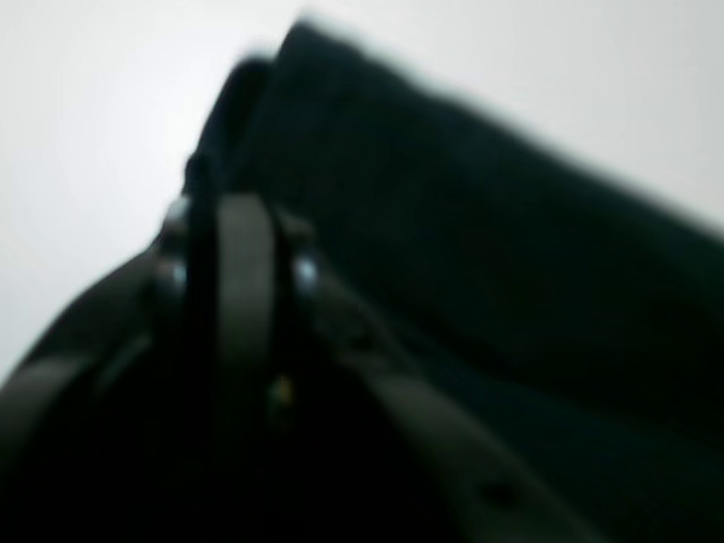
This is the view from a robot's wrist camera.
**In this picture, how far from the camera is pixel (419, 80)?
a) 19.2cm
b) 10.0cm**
a)

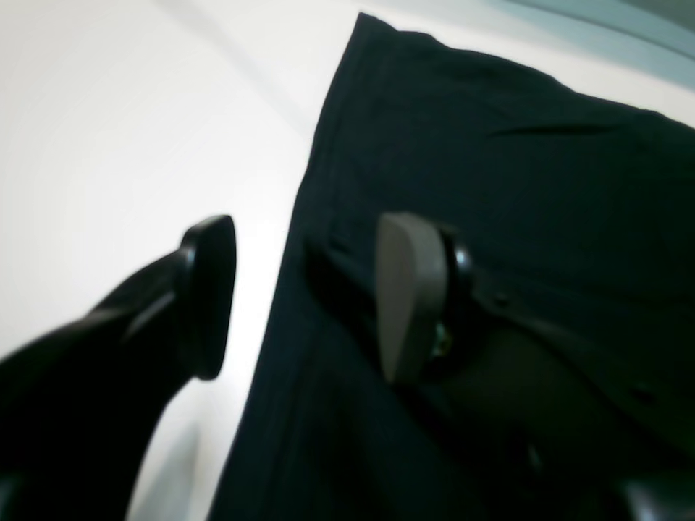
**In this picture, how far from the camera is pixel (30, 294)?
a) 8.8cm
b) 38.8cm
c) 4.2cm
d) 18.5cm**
d)

